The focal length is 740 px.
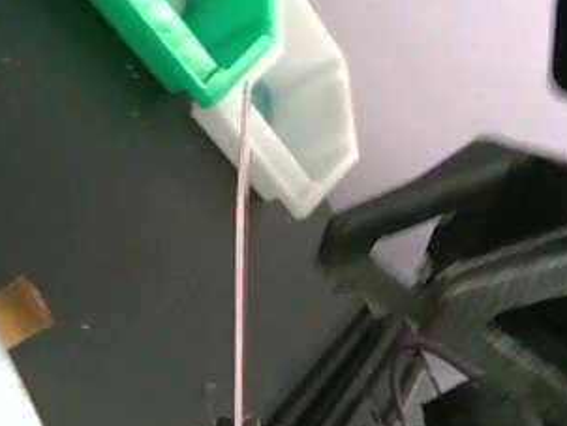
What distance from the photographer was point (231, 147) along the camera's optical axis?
0.523 meters

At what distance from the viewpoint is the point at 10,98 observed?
352mm

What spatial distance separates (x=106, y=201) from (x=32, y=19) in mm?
108

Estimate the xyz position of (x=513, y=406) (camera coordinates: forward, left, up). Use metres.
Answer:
(0.427, -0.130, -0.110)

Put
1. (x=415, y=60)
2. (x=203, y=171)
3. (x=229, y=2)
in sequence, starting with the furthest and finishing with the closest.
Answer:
(x=415, y=60)
(x=229, y=2)
(x=203, y=171)

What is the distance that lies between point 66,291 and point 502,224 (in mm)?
200

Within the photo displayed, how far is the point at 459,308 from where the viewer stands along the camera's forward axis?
15.8 centimetres

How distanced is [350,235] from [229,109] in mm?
322

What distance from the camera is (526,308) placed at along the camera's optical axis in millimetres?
204

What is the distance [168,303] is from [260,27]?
8.23 inches

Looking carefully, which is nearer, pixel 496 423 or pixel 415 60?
pixel 496 423

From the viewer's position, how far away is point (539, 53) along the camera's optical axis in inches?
27.31

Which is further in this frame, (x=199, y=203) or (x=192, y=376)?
(x=199, y=203)

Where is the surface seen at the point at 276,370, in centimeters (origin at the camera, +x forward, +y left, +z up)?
(48.7, 0.5, -10.4)

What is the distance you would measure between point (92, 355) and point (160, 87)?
8.73 inches

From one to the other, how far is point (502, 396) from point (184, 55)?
27.9 centimetres

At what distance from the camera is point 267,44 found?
0.497 meters

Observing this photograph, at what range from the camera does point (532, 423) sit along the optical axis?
1.385 feet

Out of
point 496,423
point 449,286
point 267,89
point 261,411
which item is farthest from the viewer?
point 267,89

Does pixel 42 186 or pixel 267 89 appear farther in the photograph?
pixel 267 89

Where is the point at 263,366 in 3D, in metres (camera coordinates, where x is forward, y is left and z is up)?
(0.472, 0.013, -0.098)

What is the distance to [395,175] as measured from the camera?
0.750 meters

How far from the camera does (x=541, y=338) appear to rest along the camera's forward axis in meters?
0.197
